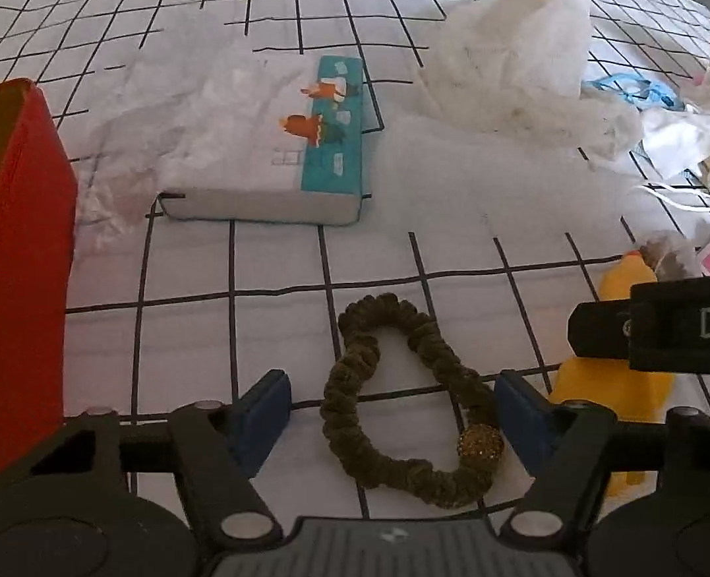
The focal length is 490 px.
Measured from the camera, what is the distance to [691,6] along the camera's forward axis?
1.538 ft

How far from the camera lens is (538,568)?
50 mm

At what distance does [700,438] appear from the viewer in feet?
0.237

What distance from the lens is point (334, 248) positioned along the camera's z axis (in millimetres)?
203

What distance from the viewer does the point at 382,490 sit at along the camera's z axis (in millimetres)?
150

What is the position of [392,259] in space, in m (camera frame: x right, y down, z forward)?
(0.015, -0.012, 0.202)

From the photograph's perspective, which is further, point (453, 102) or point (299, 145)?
point (453, 102)

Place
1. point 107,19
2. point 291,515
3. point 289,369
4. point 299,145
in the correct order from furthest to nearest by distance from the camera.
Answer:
point 107,19 > point 299,145 > point 289,369 > point 291,515

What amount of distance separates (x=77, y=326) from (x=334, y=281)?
0.350 ft

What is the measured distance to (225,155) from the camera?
0.660ft

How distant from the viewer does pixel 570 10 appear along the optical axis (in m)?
0.242

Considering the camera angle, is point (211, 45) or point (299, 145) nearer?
point (299, 145)

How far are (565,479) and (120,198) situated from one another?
216 millimetres

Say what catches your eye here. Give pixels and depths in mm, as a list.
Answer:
- red box (16, 243): 141 mm
- gauzy white bag (517, 73): 250 mm
- brown scrunchie (403, 402): 167 mm

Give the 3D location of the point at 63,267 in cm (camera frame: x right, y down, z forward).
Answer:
(-12.3, -0.7, 18.3)

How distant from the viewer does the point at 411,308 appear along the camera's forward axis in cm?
18.2

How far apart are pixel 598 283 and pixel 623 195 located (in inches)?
2.73

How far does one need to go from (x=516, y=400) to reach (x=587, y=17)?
0.261 m
